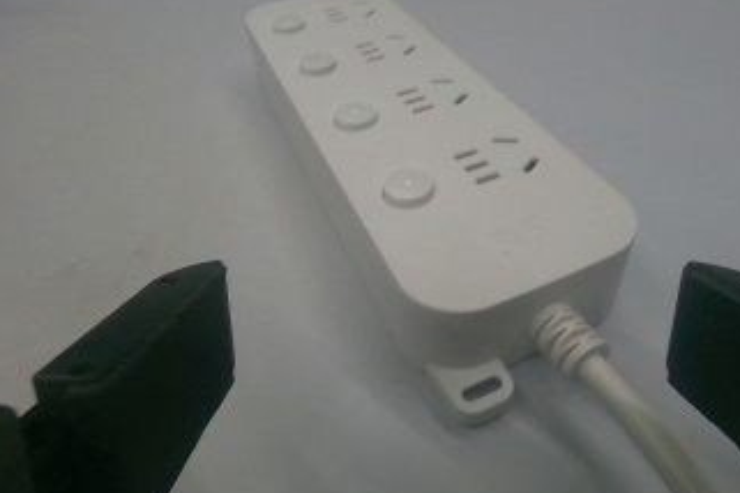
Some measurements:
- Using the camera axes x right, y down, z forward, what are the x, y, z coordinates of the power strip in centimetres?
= (2.4, -0.7, 13.1)
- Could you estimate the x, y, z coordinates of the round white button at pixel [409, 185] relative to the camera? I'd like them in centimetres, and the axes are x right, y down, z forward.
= (0.4, -1.8, 14.1)
